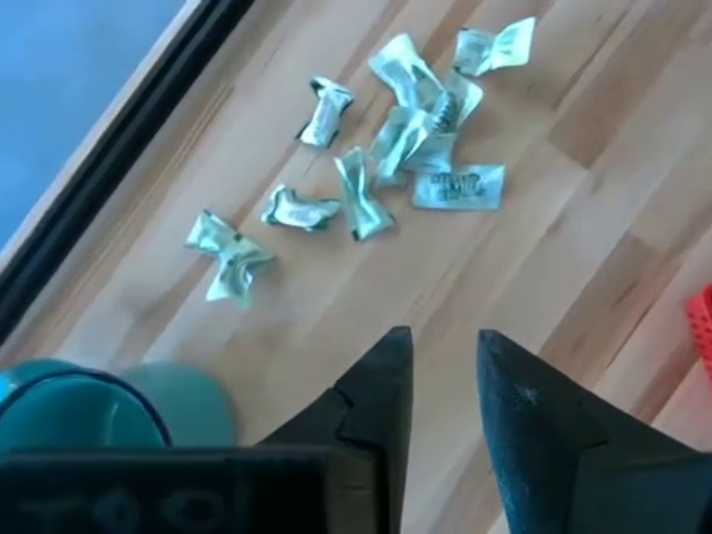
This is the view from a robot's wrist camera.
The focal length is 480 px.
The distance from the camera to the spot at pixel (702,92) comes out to 31 centimetres.
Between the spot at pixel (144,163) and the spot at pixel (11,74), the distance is 141 centimetres.
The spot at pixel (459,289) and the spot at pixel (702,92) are 22 centimetres apart.
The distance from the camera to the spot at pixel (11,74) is 145 centimetres.
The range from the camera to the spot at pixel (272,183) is 36 centimetres.
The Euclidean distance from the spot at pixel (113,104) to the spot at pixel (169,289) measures 15 centimetres.
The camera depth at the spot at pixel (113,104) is 38 centimetres.
